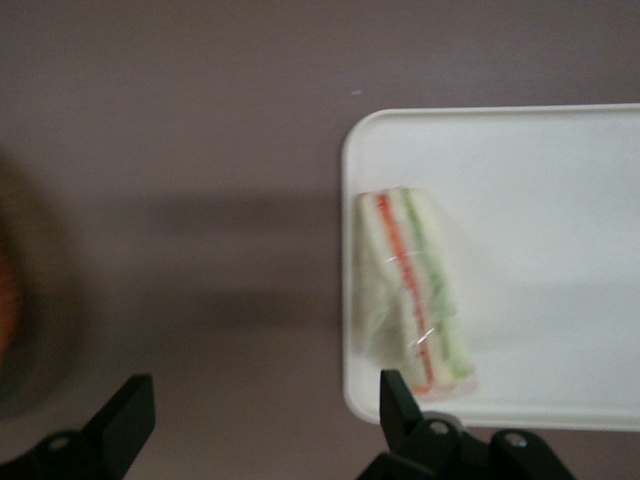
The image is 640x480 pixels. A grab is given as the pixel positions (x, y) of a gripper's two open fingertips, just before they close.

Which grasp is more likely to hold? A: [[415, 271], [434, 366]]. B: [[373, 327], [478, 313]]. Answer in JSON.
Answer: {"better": "B", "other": "slips"}

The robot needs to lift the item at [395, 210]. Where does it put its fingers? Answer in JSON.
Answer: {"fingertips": [[366, 314], [484, 305]]}

